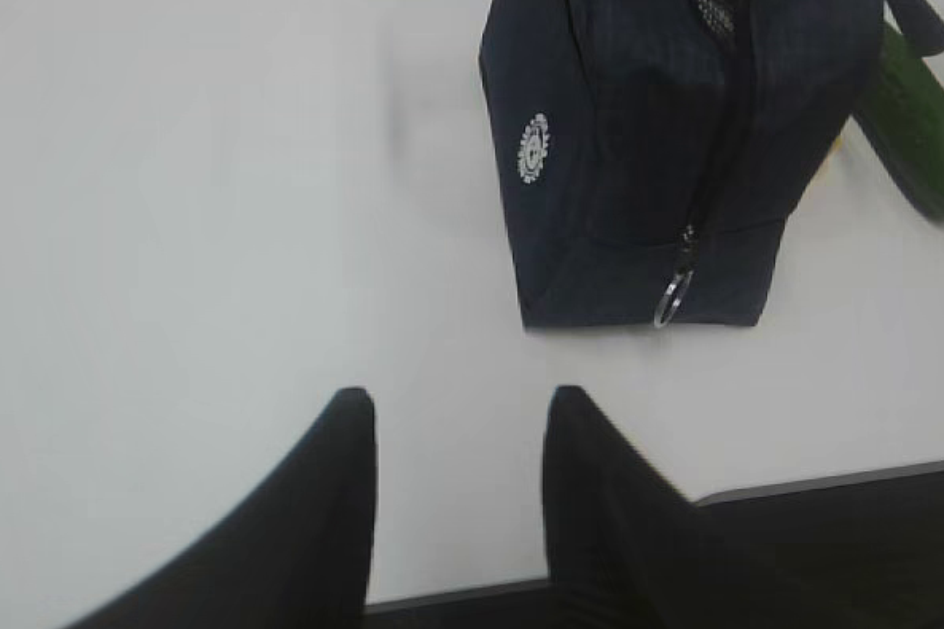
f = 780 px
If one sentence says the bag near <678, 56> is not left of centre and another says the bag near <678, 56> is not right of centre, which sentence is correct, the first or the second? the first
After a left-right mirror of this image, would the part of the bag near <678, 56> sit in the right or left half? left
